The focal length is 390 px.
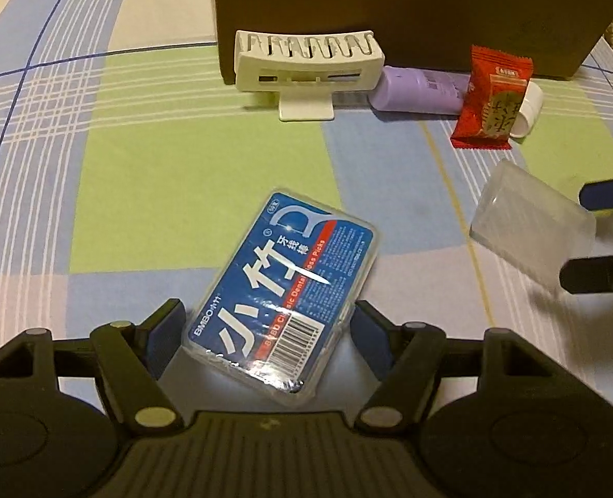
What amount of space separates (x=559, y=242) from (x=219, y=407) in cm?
19.3

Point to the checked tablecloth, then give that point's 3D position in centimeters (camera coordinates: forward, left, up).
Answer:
[19,174], at (18.7, 17.6, 4.3)

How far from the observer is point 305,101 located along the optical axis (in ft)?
0.738

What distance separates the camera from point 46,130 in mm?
201

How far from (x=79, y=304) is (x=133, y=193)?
0.067m

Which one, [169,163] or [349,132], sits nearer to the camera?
[169,163]

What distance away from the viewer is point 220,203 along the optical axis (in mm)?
198

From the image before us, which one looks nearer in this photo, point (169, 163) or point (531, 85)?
point (169, 163)

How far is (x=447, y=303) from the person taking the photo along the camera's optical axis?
0.629 feet

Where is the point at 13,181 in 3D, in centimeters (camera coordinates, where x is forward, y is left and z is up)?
(18.4, 17.9, 3.7)

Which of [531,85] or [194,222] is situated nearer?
[194,222]

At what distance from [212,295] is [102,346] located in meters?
0.059

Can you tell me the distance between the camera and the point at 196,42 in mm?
244

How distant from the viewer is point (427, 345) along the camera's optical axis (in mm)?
93

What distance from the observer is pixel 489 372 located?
7.5cm

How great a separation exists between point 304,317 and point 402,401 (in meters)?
0.074

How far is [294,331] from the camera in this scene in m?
0.139

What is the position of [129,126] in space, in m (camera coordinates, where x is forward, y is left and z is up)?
(0.210, 0.108, 0.074)

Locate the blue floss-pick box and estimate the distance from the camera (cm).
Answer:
(287, 289), 14.5 cm
